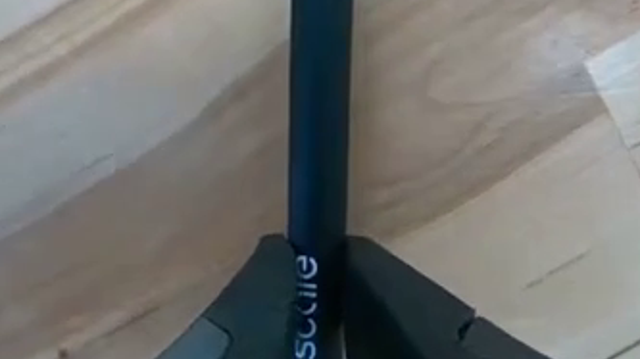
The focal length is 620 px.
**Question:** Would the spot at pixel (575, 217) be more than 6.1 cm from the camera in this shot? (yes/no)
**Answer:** yes

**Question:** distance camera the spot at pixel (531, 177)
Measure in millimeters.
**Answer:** 113 mm

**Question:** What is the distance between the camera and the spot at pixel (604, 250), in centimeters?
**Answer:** 11.5 cm

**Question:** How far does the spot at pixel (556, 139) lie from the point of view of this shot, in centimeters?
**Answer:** 11.2 cm

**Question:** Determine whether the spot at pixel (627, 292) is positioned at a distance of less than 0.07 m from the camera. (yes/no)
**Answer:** no

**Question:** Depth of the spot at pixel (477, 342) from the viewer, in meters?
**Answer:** 0.070 m

